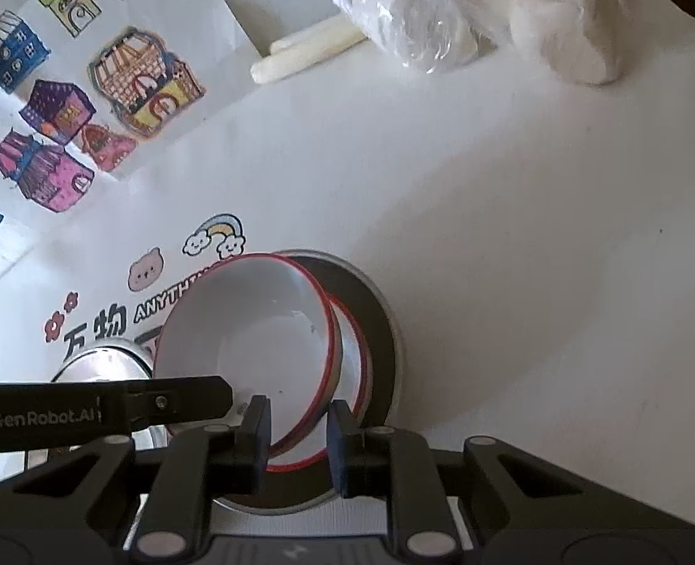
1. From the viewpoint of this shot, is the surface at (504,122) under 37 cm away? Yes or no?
yes
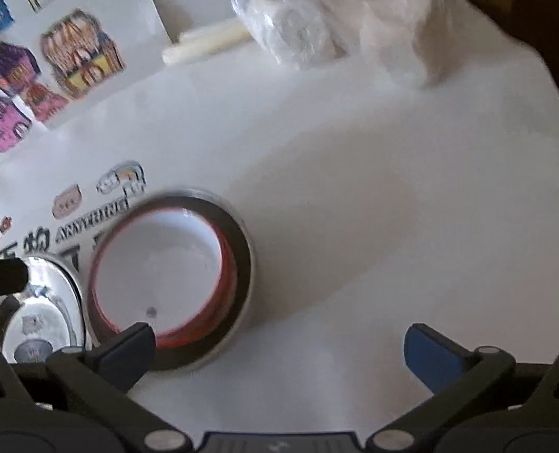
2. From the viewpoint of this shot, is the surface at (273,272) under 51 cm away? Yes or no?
yes
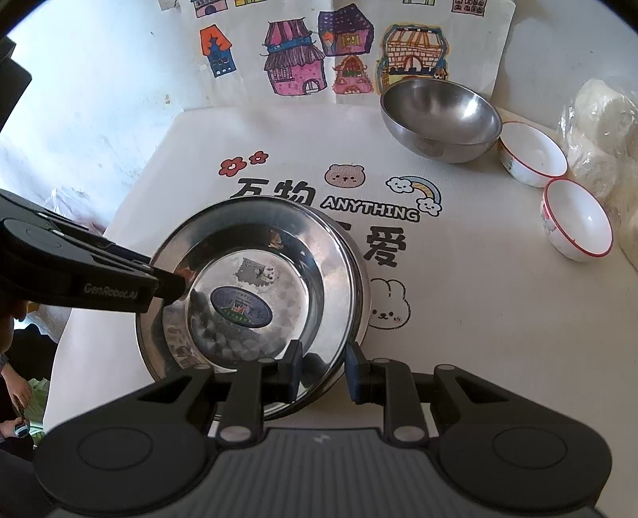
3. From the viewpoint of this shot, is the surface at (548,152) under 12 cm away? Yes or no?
no
